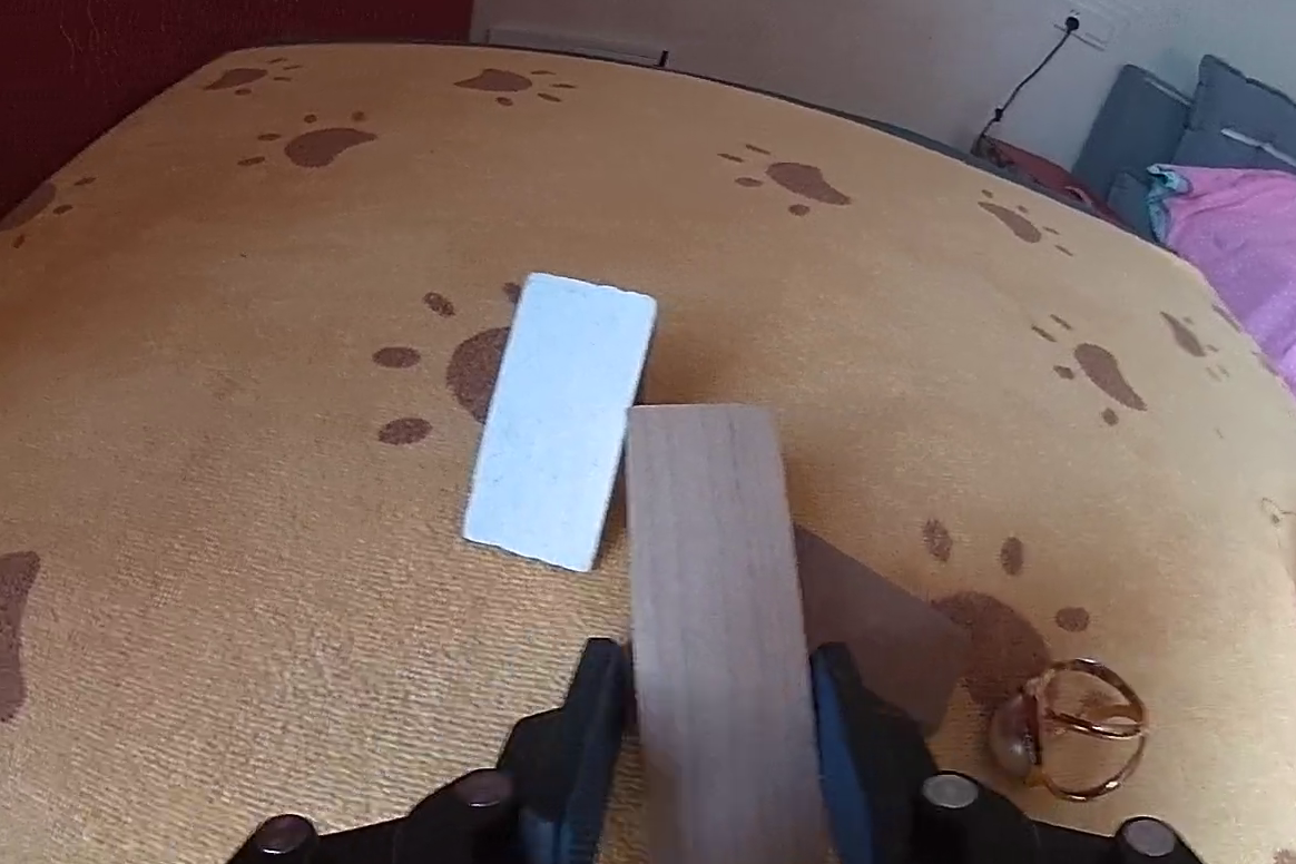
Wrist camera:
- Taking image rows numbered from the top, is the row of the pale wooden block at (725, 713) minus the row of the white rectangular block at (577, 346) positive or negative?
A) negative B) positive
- B) positive
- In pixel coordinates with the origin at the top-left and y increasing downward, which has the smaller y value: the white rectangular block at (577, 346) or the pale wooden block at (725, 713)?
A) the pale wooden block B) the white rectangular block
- B) the white rectangular block
